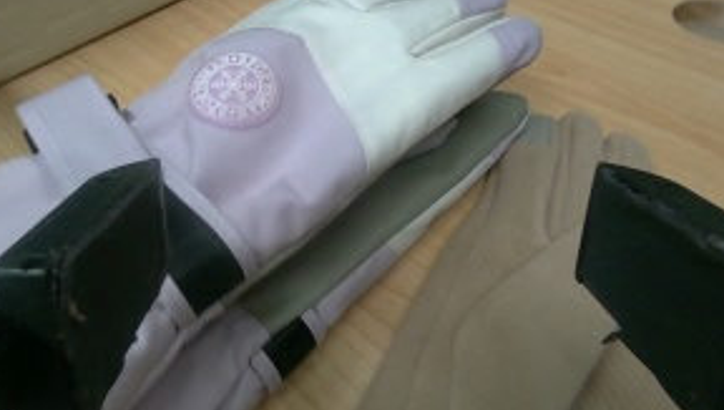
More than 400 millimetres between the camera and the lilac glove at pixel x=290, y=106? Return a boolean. false
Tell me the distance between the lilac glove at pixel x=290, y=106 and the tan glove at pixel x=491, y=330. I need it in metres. About 0.098 metres, straight-line.
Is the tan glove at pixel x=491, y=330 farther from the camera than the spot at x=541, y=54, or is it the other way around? The spot at x=541, y=54 is the farther one.
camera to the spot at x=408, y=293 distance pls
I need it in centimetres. 20.6 centimetres.
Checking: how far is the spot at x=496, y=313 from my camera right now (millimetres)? 188 millimetres from the camera.
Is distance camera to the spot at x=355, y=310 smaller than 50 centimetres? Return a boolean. true
